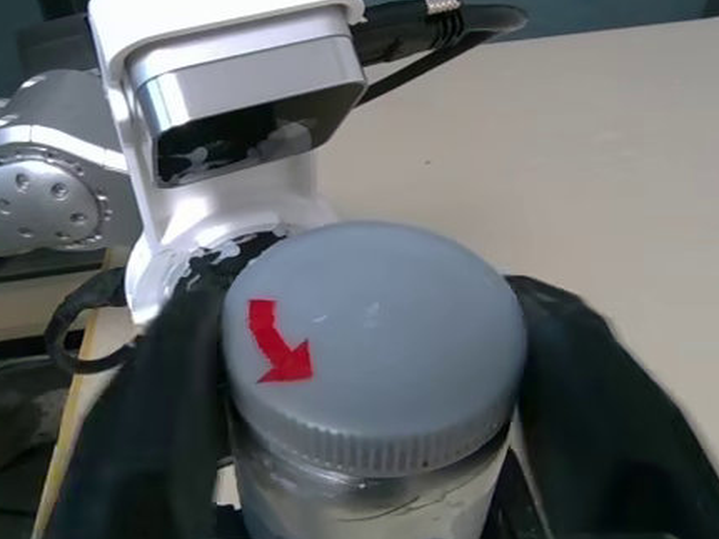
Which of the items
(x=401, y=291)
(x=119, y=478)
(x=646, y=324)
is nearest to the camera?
(x=119, y=478)

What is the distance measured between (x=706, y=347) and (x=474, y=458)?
0.271m

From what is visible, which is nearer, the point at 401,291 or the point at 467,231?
the point at 401,291

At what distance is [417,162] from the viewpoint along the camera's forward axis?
1.563ft

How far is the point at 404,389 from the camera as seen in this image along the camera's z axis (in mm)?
94

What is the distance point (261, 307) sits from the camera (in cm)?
10.4

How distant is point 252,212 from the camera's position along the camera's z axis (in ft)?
0.574

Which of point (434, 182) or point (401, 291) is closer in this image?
point (401, 291)

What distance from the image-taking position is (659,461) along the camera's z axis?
78mm

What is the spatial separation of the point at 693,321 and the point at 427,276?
0.917 feet

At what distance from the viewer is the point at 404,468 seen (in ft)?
0.303

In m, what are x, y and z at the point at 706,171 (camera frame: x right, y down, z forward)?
(0.230, -0.066, 0.451)

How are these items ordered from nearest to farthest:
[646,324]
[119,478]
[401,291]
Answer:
[119,478] < [401,291] < [646,324]

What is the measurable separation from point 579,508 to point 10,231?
7.41 inches

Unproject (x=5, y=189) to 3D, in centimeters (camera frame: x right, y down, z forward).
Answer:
(-10.7, -2.4, 19.2)

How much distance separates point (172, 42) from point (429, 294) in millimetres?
78

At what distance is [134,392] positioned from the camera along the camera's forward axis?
85 millimetres

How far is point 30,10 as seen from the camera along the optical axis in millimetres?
899

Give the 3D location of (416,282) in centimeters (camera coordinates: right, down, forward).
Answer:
(0.9, 0.2, 10.7)

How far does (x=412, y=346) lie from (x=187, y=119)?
0.070 meters

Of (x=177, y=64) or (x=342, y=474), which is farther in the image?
(x=177, y=64)

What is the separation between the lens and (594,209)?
0.423 meters

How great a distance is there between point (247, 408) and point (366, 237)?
37 mm
